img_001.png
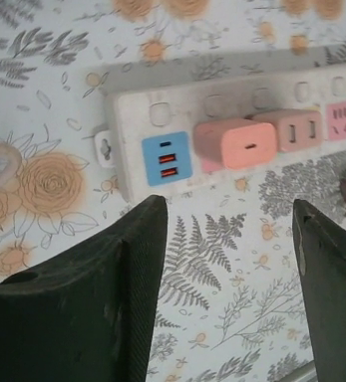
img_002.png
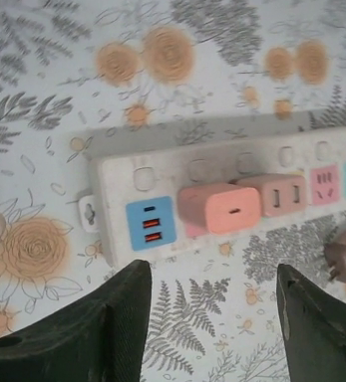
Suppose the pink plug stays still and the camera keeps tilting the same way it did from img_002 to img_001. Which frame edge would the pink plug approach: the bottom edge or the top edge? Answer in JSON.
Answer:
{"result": "the top edge"}
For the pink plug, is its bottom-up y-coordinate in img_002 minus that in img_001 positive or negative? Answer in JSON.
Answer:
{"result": "negative"}
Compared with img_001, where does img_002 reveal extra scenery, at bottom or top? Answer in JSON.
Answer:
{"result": "top"}
